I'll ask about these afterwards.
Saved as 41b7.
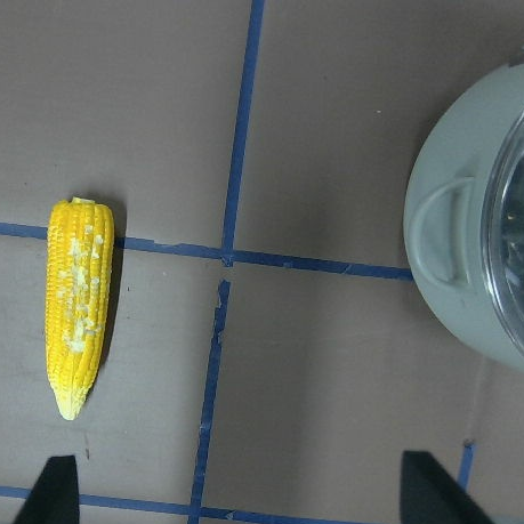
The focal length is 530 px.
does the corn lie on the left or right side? left
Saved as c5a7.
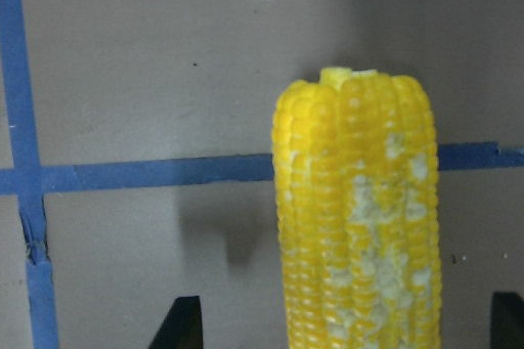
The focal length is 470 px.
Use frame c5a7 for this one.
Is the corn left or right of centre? right
